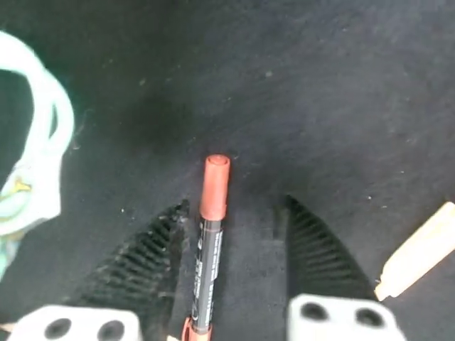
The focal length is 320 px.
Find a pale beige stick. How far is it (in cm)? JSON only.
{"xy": [419, 249], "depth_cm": 14.1}
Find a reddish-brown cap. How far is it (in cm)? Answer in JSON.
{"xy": [215, 190], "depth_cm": 13.0}
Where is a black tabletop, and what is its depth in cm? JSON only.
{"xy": [334, 79], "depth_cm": 11.2}
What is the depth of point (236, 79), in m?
0.114
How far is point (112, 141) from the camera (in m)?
0.128
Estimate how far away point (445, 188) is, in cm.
13.1
